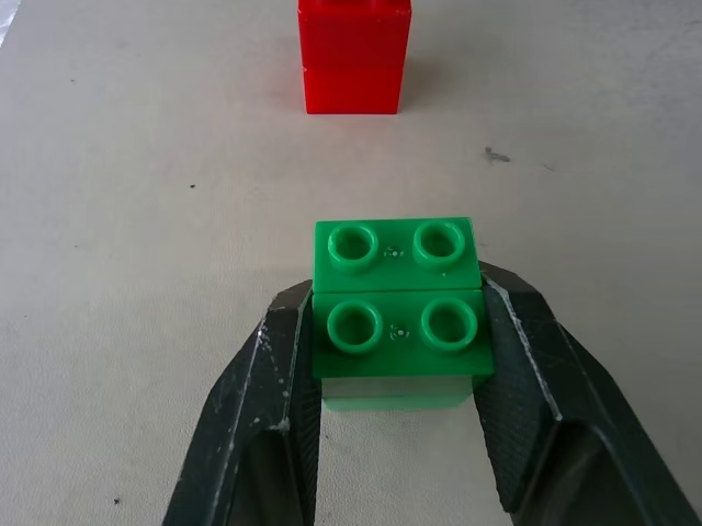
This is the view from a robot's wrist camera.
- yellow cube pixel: Can't see any yellow cube.
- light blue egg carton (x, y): No light blue egg carton visible.
